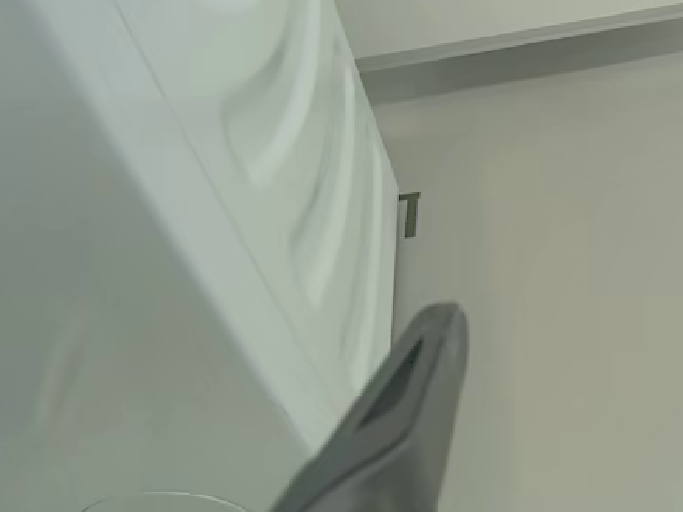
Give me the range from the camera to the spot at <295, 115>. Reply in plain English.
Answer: The spot at <295, 115> sits about 60.0 centimeters away.
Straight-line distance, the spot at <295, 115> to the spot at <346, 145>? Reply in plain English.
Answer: Somewhere around 14.9 centimeters.
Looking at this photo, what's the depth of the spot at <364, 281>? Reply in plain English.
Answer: That's 69.6 centimeters.
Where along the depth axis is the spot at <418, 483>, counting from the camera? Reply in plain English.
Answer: Roughly 8.9 centimeters from the viewpoint.
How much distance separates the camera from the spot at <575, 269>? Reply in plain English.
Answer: The spot at <575, 269> sits about 75.8 centimeters away.
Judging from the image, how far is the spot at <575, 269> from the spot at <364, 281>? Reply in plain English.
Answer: Roughly 22.2 centimeters in a straight line.
